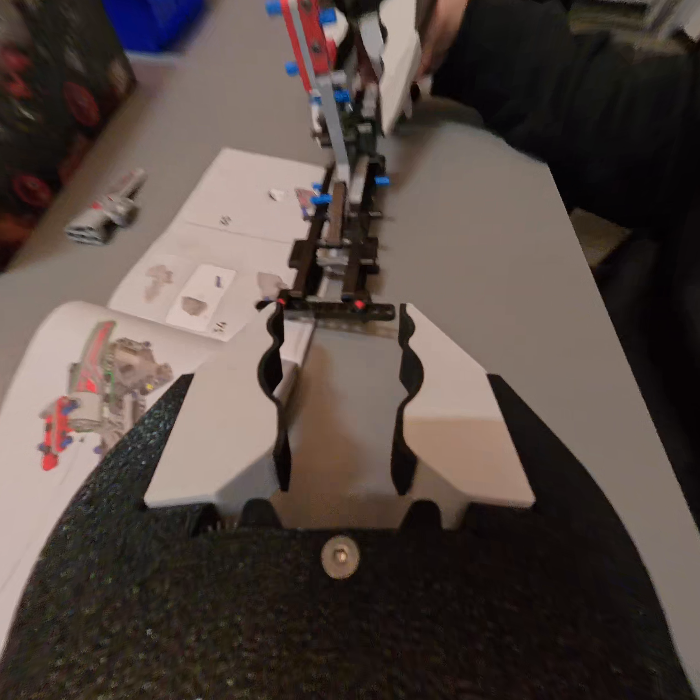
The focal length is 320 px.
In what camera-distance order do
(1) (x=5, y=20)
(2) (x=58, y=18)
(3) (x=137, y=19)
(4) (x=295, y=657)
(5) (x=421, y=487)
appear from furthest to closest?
(3) (x=137, y=19) > (2) (x=58, y=18) > (1) (x=5, y=20) > (5) (x=421, y=487) > (4) (x=295, y=657)

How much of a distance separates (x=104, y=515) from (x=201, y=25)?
0.577m

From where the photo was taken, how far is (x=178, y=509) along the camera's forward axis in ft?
0.199

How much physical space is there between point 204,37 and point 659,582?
2.085ft

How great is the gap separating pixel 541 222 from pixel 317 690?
0.322 metres

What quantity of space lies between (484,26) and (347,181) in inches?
7.99

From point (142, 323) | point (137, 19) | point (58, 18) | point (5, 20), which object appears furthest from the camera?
point (137, 19)

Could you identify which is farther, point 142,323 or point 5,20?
point 5,20

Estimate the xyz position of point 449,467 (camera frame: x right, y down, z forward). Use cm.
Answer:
(2.1, 2.5, 6.9)

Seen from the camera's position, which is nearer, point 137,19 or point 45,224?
point 45,224

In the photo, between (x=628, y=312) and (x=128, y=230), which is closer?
(x=128, y=230)

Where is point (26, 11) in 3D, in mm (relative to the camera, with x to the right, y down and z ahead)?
(-220, -230, 201)

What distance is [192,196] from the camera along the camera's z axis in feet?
0.821

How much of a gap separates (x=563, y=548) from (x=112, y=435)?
180 mm

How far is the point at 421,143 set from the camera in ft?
1.015

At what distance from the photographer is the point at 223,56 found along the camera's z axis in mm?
357

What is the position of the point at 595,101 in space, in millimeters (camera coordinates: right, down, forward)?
(210, -214, 268)

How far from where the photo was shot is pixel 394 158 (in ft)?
0.969

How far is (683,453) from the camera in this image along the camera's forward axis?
202mm

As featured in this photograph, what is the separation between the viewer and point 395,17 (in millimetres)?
209

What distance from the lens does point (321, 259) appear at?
201mm

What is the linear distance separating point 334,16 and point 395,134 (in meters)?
0.165

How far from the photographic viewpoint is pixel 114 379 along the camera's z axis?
15.5 cm
